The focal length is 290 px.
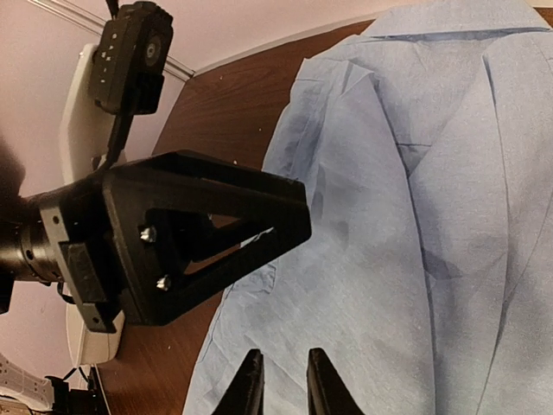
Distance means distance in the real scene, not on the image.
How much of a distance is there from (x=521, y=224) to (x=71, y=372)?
95.1 cm

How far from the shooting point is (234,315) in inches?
8.98

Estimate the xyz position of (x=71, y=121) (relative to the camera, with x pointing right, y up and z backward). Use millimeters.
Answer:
(-94, 38, -105)

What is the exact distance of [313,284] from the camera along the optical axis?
183 mm

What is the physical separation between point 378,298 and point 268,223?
0.08 metres

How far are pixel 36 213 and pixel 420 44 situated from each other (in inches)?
10.70

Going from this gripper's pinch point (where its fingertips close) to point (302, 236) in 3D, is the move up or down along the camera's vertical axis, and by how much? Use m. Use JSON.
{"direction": "up", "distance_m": 0.042}

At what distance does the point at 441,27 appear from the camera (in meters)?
0.16

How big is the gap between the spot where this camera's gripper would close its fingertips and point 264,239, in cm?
4.8

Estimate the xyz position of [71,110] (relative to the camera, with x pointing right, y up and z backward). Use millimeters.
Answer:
(-94, 43, -104)

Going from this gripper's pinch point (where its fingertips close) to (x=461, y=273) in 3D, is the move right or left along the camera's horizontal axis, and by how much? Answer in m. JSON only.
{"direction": "right", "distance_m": 0.089}

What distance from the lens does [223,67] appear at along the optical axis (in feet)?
1.55

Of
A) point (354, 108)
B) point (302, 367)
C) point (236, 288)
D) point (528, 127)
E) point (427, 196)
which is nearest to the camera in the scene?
point (528, 127)

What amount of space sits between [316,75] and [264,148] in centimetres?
9.3

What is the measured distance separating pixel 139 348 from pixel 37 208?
34.1cm

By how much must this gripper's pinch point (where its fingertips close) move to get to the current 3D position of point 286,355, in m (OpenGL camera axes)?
(0.002, -0.046, -0.087)

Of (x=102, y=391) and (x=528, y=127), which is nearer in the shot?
(x=528, y=127)

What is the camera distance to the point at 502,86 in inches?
4.31

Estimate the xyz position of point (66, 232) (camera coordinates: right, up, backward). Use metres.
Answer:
(-0.078, -0.010, -0.088)

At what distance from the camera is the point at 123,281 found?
0.338ft

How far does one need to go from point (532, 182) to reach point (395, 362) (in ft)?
0.39

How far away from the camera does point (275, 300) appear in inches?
7.86

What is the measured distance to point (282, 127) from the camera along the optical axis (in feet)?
0.86

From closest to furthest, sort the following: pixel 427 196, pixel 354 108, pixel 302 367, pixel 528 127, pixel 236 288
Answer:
pixel 528 127 < pixel 427 196 < pixel 302 367 < pixel 354 108 < pixel 236 288

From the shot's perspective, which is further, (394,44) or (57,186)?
(57,186)

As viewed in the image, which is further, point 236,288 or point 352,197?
point 236,288

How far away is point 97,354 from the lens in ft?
1.29
